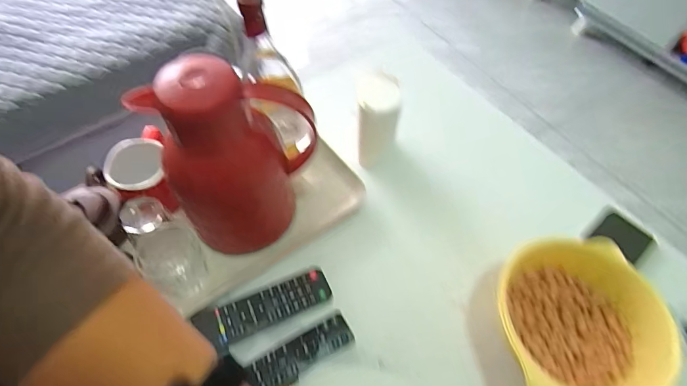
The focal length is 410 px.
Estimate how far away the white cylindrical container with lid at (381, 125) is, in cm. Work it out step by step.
Edge pixels: (375, 71), (377, 163)
Real size ≈ 13.3 cm
Size in the image = √((377 − 375)² + (163 − 71)²) = 92 px
Distance = focal length × real size / size in the image = 410 × 13.3 / 92 = 59.3 cm
